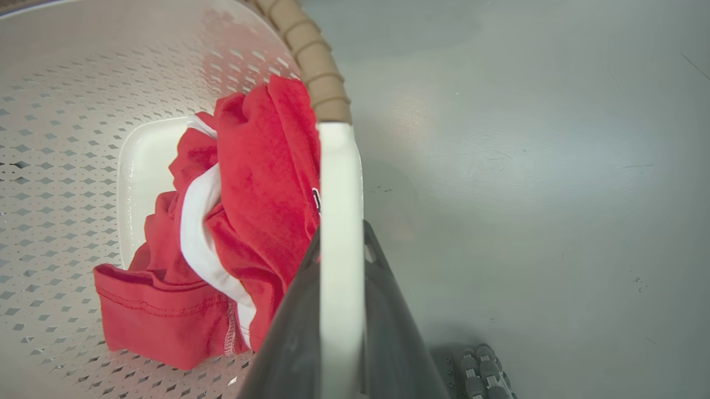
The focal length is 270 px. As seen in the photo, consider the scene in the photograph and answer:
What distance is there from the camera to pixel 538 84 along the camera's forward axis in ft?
1.215

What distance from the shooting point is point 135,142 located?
246mm

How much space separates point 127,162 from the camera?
246 mm

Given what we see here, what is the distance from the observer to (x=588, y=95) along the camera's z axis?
1.191ft

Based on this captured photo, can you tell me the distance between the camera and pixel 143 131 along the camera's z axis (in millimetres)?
248
